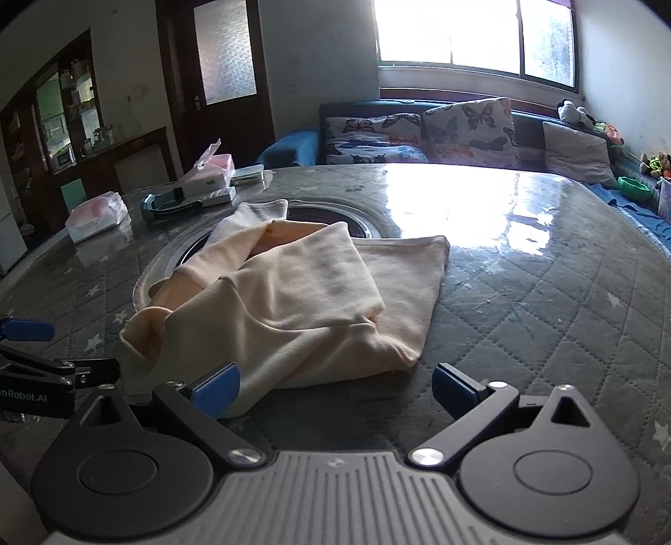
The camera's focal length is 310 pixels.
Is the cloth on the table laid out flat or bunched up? Bunched up
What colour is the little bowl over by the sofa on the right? The little bowl is green.
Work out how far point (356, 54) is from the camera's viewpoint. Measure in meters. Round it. 1.7 m
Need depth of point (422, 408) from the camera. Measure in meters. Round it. 0.2 m
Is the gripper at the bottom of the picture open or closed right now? Open
